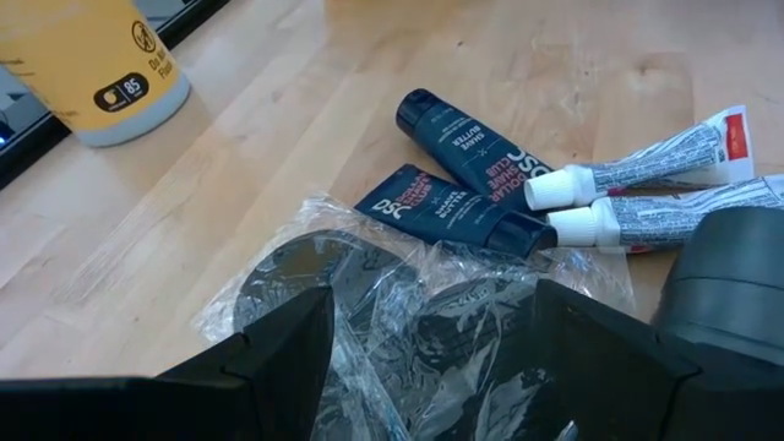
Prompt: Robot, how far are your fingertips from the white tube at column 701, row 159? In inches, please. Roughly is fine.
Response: 6

